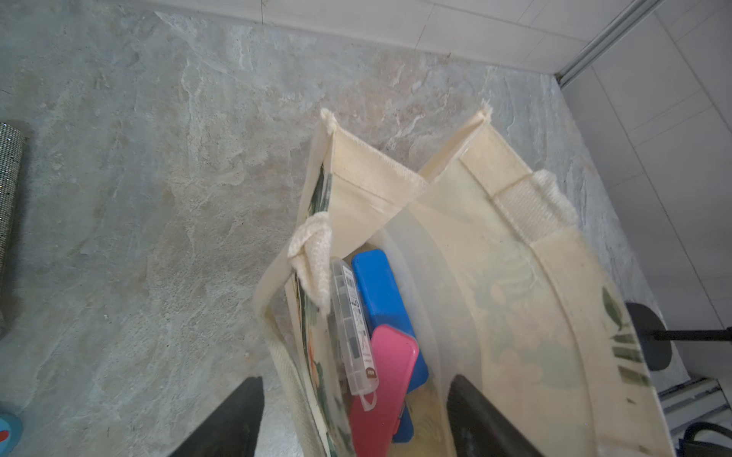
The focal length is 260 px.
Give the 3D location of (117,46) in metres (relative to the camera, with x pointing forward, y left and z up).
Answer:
(0.362, 0.340, 0.252)

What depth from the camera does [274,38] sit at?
440mm

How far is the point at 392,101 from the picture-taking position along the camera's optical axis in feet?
1.546

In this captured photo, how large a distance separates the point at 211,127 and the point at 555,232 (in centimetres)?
41.6

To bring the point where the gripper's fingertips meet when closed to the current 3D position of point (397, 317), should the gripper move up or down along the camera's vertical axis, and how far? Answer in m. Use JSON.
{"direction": "down", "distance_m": 0.031}

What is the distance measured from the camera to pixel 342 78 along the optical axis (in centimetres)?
45.5

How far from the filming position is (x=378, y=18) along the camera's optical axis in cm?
50.4

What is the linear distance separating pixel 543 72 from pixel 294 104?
0.676 meters

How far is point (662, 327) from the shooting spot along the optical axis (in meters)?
0.470

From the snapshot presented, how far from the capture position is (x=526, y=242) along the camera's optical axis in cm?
17.9

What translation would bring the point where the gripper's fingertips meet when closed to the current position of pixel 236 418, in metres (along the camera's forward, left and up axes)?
(-0.016, 0.038, -0.003)

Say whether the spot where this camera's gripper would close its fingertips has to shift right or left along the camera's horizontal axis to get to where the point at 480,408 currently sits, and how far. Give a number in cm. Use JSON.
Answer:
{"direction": "right", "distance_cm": 3.6}

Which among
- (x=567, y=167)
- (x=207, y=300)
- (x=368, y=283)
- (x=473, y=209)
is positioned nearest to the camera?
(x=473, y=209)

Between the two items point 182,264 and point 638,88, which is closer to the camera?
point 182,264

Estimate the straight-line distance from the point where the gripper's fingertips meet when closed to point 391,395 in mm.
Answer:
160

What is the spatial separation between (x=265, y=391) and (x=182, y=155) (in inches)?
11.85

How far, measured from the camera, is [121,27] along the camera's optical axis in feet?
1.220

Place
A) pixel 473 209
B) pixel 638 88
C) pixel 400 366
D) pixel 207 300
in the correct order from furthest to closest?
pixel 638 88, pixel 207 300, pixel 400 366, pixel 473 209

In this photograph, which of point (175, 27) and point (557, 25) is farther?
point (557, 25)

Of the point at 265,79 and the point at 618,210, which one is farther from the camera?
the point at 618,210

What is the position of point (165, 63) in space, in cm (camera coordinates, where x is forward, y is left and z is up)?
(37.4, 28.1, 23.6)

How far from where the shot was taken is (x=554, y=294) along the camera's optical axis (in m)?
0.175

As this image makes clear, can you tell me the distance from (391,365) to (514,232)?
149 millimetres

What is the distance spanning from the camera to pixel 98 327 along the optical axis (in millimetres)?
269

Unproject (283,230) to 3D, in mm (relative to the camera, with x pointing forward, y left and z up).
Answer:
(350, 102, 7)

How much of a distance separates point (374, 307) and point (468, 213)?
0.132 metres

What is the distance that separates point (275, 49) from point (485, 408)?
1.729 ft
